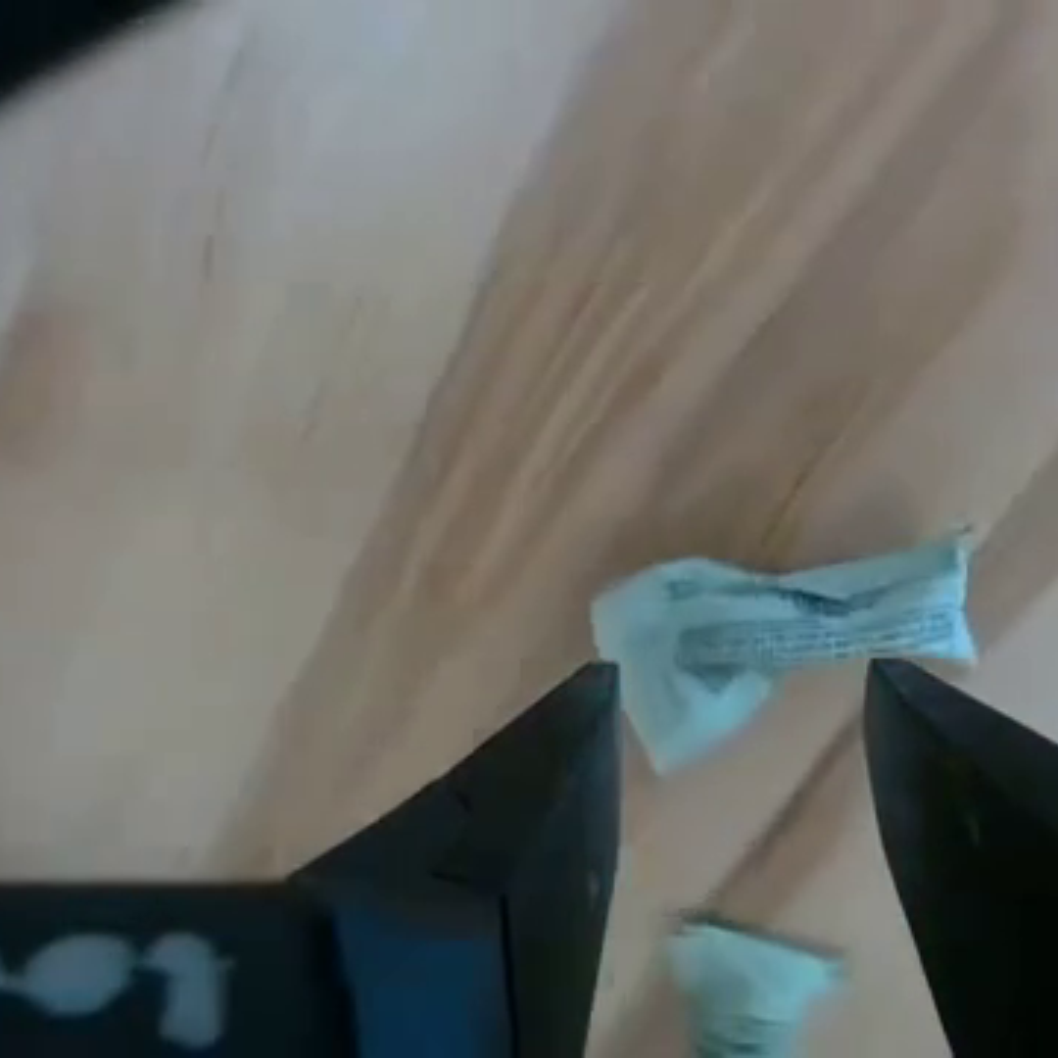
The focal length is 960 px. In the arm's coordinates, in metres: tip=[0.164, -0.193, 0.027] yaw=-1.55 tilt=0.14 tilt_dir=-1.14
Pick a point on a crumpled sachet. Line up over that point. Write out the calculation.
Crumpled sachet: pixel (786, 624)
Spot straight below the gripper: (708, 602)
Gap right in the picture ≈ 0.012 m
Gap up in the picture ≈ -0.004 m
Picture right, in the arm's axes = (cos(yaw), sin(yaw)) = (cos(-1.55), sin(-1.55)) = (0.021, -1.000)
Picture up, in the arm's axes = (-sin(yaw), cos(yaw)) = (1.000, 0.021)
Move = gap right × picture right + gap up × picture up = 0.012 × (0.021, -1.000) + (-0.004) × (1.000, 0.021) = (-0.004, -0.012) m
Goal = tip + move = (0.164, -0.193) + (-0.004, -0.012) = (0.160, -0.205) m
Length of the move = √((-0.004)² + (-0.012)²) = 0.013 m
Lined up before moving (within 0.02 m)? 0.013 < 0.02, so yes
